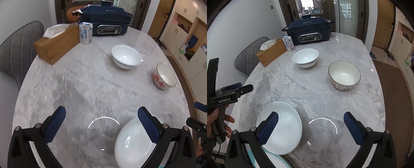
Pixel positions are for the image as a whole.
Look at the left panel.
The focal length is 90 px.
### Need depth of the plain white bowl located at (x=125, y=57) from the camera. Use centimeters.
33.8 centimeters

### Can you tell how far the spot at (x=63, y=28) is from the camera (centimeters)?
30.0 centimeters

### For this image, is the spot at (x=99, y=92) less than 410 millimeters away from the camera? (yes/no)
yes

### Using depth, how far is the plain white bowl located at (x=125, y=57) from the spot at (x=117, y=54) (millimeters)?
46 millimeters

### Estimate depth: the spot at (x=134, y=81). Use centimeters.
30.8 centimeters

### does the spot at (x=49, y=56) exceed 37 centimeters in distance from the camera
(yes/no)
no

